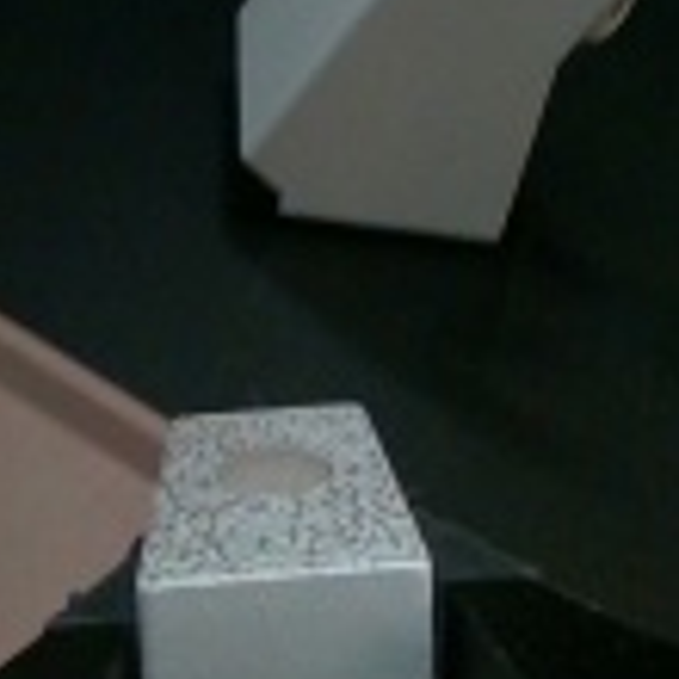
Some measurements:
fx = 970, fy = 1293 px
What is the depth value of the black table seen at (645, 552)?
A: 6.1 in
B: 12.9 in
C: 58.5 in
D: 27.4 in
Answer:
B
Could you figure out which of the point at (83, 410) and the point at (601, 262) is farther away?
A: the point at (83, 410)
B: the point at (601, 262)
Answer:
B
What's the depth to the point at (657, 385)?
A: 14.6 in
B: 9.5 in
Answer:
A
